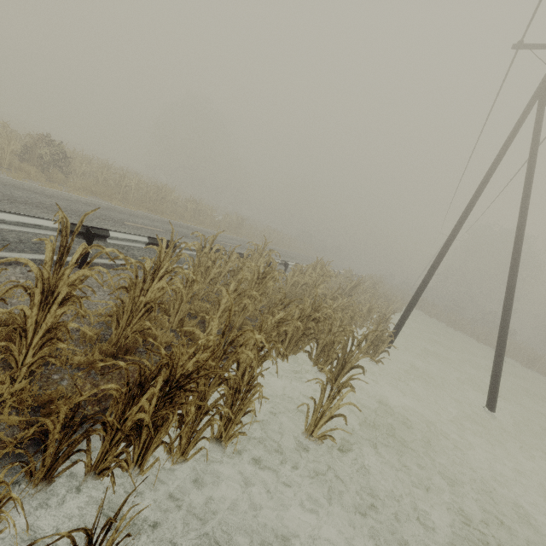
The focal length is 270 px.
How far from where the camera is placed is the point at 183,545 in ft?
8.70

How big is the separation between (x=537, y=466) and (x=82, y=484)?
37.5ft

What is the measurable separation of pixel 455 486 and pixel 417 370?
705cm

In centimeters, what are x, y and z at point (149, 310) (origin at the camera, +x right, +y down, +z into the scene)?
(-176, 53, 389)

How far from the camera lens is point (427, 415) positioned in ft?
26.1

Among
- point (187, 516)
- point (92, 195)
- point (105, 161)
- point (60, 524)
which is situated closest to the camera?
point (60, 524)

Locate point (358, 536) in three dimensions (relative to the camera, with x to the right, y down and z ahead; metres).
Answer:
(1.11, 3.42, 3.54)

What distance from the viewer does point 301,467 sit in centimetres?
417

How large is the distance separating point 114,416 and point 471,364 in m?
23.0

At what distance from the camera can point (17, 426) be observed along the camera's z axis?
264 cm

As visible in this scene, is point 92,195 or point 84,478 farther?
point 92,195

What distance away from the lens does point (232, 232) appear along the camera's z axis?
84.1 ft

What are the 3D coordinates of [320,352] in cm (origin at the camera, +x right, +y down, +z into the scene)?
(122, 205, 703)

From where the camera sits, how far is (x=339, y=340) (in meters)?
6.40

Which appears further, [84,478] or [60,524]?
[84,478]

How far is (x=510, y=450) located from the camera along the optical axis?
818 centimetres

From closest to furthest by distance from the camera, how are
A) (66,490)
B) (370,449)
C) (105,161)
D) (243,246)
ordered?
1. (66,490)
2. (370,449)
3. (243,246)
4. (105,161)

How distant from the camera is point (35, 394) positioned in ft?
9.62

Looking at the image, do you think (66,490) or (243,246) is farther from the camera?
(243,246)

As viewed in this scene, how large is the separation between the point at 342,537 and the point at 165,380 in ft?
10.2

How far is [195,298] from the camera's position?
681 cm
